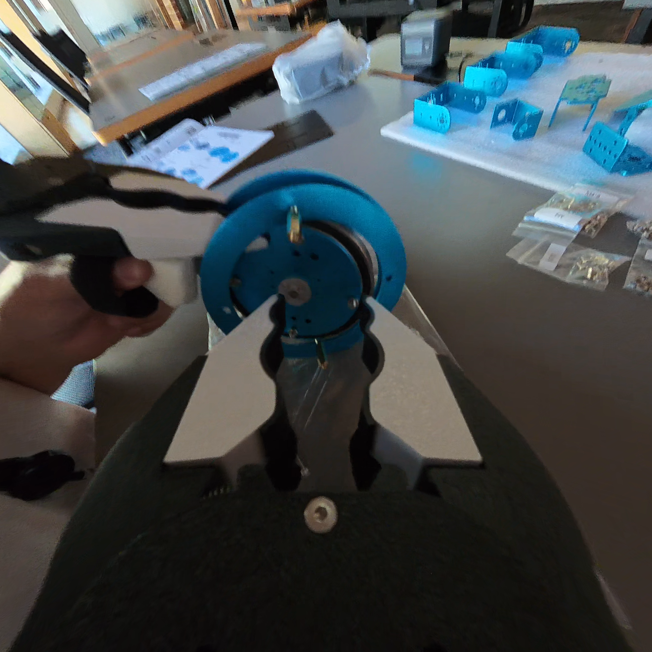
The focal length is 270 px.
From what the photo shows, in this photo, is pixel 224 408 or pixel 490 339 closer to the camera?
pixel 224 408

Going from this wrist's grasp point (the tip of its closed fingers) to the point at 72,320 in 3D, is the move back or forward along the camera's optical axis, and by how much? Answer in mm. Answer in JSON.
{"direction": "forward", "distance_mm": 23}

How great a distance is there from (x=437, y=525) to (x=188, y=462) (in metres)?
0.053

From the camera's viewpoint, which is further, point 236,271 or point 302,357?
point 302,357

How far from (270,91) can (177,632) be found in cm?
128.3

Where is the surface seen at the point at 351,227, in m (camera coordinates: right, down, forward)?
(0.012, -0.047, 0.131)

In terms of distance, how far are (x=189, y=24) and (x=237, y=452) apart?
733.4cm

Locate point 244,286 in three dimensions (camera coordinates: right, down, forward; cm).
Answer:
(-4.5, -2.1, 15.0)

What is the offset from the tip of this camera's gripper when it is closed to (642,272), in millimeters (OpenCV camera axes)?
(216, -21, 34)

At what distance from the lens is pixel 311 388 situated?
0.639 feet

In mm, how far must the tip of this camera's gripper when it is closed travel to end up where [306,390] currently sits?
76

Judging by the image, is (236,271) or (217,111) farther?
(217,111)

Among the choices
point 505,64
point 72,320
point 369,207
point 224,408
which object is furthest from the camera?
point 505,64

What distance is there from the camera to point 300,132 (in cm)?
45.3

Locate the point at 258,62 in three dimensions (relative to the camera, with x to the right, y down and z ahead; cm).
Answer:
(-21.4, -83.3, 86.4)

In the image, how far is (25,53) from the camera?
3.239 ft

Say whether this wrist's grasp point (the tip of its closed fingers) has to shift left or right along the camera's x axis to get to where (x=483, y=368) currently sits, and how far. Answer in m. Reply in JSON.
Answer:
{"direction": "right", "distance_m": 0.102}

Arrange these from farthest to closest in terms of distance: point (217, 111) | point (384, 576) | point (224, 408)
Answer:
point (217, 111) > point (224, 408) > point (384, 576)

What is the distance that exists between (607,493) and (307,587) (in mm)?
167

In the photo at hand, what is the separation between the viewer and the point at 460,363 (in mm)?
181

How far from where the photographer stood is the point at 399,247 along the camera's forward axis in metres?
0.140

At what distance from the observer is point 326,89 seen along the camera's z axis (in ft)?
1.695

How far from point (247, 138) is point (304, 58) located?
181 millimetres

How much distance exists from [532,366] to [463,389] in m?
0.125

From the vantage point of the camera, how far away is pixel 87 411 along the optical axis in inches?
9.15

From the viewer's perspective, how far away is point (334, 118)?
458 mm

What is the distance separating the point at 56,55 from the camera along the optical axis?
179.9 centimetres
